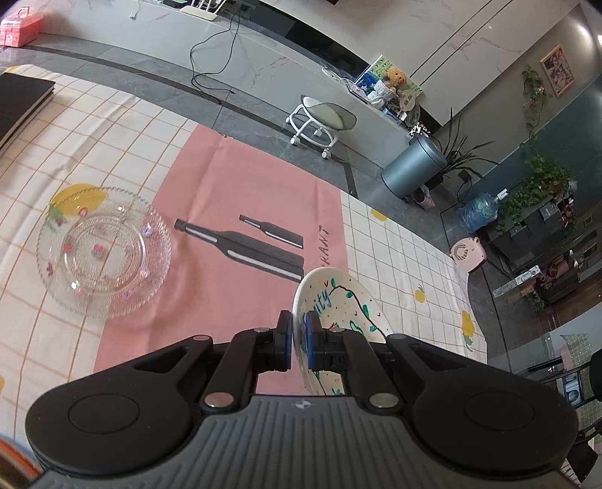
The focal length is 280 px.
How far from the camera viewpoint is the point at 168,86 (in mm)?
1021

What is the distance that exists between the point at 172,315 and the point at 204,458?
0.23m

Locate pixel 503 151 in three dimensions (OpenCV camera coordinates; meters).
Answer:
(1.710, -0.841, 1.791)

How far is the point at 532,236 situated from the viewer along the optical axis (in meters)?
2.19

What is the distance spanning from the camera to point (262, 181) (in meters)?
0.41

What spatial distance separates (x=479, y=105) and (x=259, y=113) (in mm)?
1548

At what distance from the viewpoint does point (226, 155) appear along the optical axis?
0.40m

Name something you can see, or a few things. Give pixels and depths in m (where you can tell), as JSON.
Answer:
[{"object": "white wheeled stool", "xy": [323, 117], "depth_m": 1.197}, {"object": "grey bin", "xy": [414, 169], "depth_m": 1.512}, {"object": "black notebook", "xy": [18, 102]}, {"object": "pink placemat", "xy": [240, 189], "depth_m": 0.379}]

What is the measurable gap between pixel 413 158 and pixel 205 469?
1.71 m

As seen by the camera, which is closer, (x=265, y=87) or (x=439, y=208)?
(x=265, y=87)

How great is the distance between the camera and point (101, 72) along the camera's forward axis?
2.729 ft

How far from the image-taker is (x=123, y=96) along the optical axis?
0.34 m

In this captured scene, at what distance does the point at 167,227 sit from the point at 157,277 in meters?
0.06

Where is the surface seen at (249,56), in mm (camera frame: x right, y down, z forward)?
(-259, -980, 1151)

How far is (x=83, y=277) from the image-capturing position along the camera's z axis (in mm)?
205

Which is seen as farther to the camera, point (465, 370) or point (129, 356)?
point (129, 356)

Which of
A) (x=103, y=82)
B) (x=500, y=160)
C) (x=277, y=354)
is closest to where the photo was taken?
(x=277, y=354)

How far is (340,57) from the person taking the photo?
1379mm
